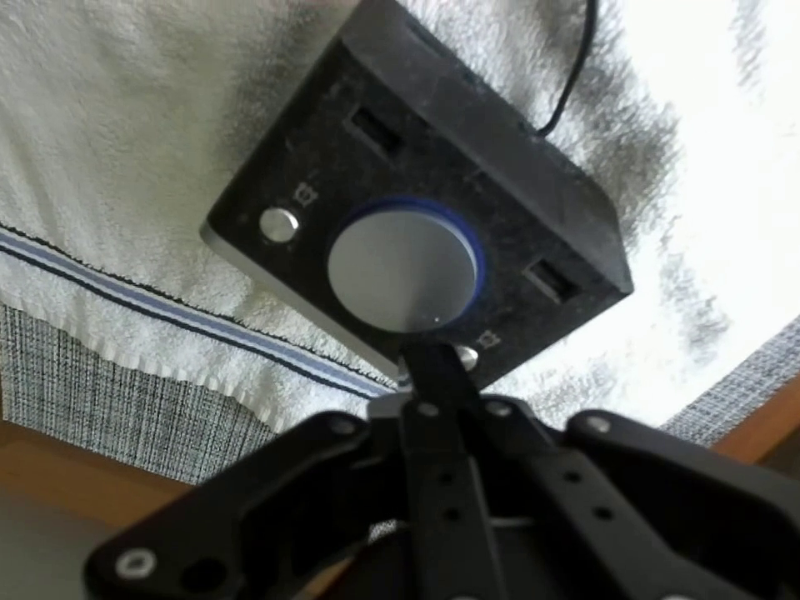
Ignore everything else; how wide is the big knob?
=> Maybe 3.9 cm.
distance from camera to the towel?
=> I'd estimate 24.2 cm.
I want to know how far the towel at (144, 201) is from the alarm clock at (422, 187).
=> Best guess: 13.5 cm.
